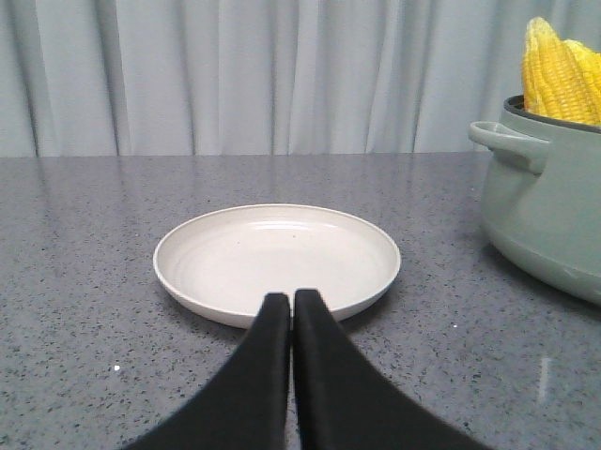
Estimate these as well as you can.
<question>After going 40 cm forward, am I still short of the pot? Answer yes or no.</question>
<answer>No.</answer>
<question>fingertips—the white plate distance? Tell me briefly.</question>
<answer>Straight-line range from the fingertips to the white plate: 28.9 cm.</answer>
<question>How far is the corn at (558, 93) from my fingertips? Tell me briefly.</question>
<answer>From the end effector fingertips to the corn at (558, 93) it is 34.8 cm.</answer>
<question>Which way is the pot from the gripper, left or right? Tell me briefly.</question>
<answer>In the photo, the pot is found to the right of the gripper.</answer>
